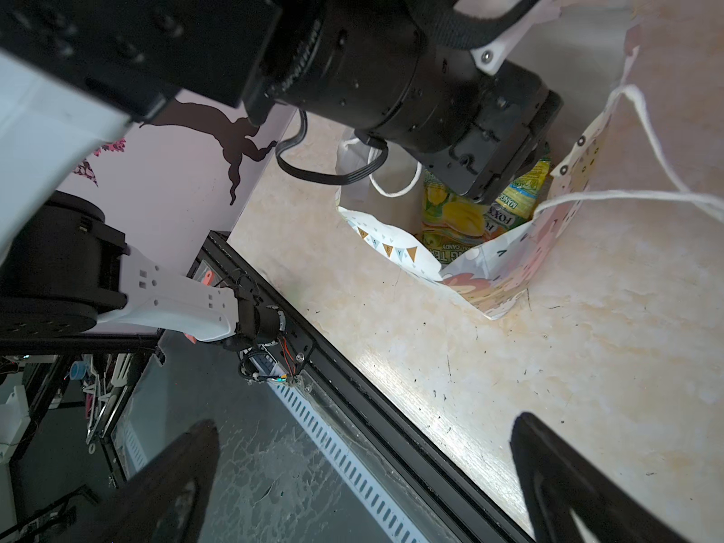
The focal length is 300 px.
### Guess how far the point at 545,402 is from the lens.
Options: 218 millimetres | 369 millimetres
369 millimetres

### For the point at 23,198 and the point at 28,136, which is farther from the camera?
Options: the point at 23,198 | the point at 28,136
the point at 23,198

### the point at 672,422 or the point at 510,246 nearer to camera
Options: the point at 672,422 | the point at 510,246
the point at 510,246

